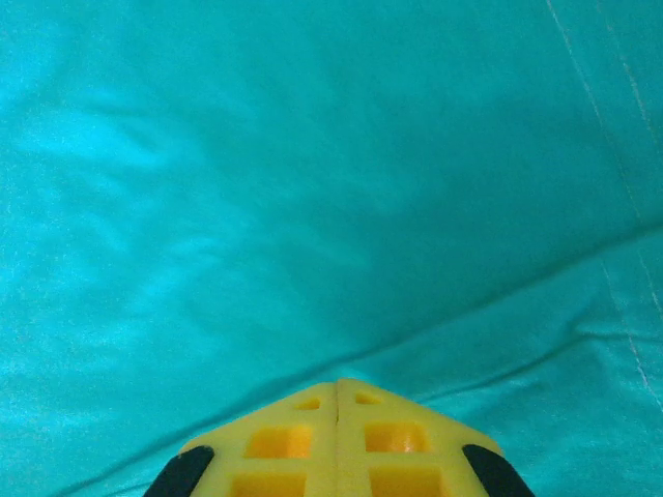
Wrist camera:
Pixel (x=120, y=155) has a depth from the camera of 12 centimetres.
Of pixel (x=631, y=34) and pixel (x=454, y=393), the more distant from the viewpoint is pixel (x=454, y=393).
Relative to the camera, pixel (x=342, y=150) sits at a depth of 10 centimetres.
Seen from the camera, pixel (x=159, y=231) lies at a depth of 12 centimetres.
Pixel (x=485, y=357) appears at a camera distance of 10 centimetres.
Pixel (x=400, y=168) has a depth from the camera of 9 centimetres.
